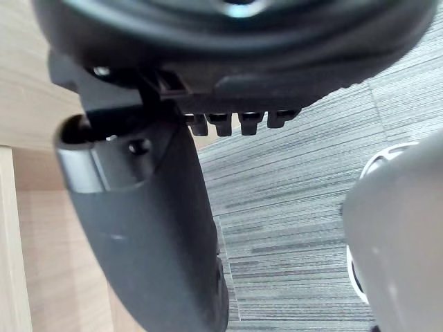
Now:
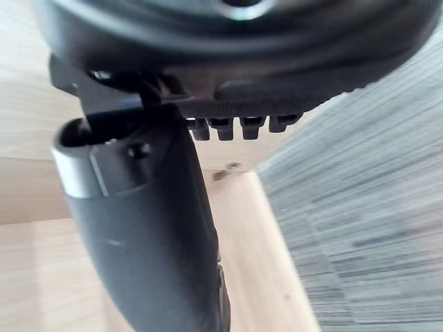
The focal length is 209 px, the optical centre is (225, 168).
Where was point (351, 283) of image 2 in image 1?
[242, 284]
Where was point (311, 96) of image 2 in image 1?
on the gripper
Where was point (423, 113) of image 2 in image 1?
[328, 149]
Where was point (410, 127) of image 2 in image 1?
[315, 158]
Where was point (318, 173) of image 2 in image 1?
[236, 181]
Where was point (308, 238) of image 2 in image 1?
hidden
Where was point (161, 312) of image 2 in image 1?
moved
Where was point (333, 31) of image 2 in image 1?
on the gripper
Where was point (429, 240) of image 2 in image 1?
[308, 255]
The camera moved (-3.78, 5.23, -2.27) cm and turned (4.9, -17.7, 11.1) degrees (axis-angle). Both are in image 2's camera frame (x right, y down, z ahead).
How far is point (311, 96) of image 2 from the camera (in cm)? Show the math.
In image 1: it moves with the camera, so can't triangulate
Depth by eye ≈ 6.2 cm
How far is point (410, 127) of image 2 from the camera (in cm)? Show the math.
In image 1: (315, 158)
Lens distortion: small
With the camera's turn undone = (315, 158) rotated by (-4.9, 17.7, -11.1) degrees = (403, 148)
Shift in y = 148 - 127 = 21 px
Pixels from centre = 148 - 168 = -20 px
Depth = (focal length * move down - pixels from centre * move ahead) / shift = (209 * 5.23 - (-20) * (-2.27)) / 21 = (1093.07 - 45.4) / 21 = 1047.67 / 21 = 49.9 cm
